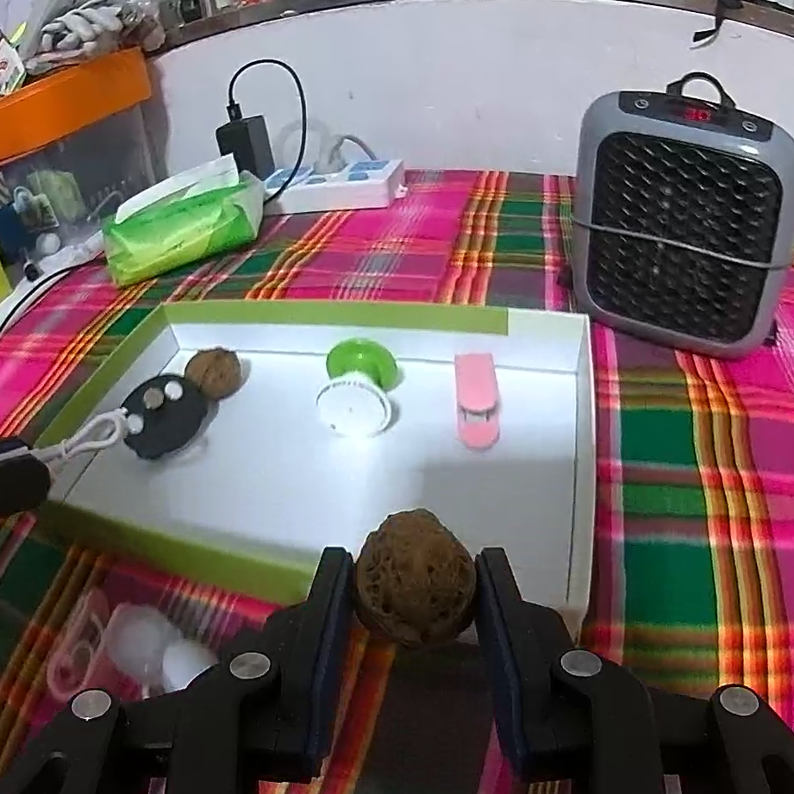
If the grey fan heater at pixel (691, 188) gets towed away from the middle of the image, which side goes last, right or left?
left
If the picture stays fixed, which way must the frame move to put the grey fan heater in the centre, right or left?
right
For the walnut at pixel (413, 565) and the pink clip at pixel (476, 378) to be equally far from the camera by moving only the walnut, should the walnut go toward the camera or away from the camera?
away from the camera
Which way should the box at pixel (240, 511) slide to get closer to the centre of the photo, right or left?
right
